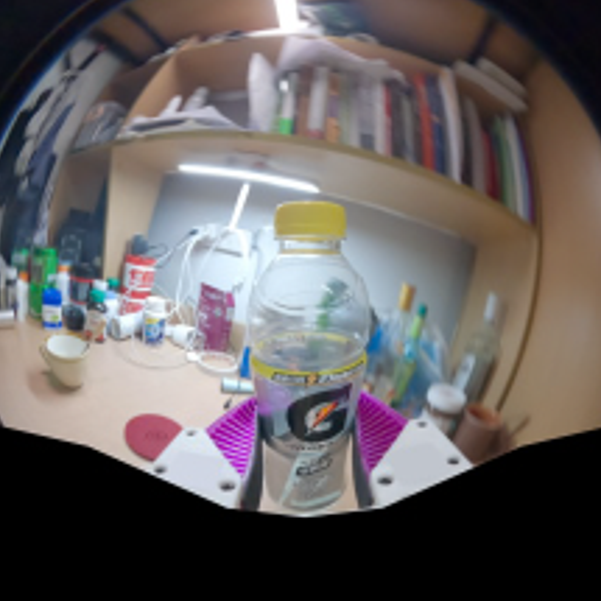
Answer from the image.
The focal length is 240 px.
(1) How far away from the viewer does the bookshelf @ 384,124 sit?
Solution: 35.9 cm
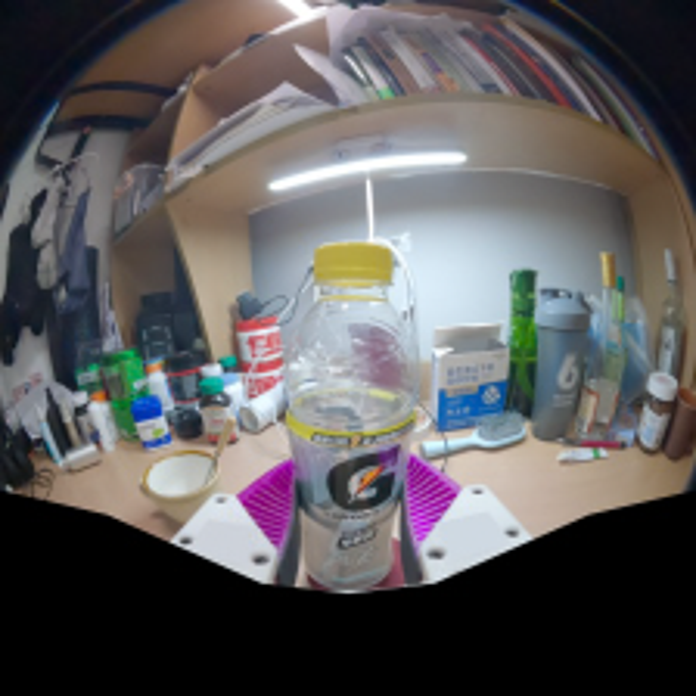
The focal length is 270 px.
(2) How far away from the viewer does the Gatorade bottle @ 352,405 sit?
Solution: 9.2 cm
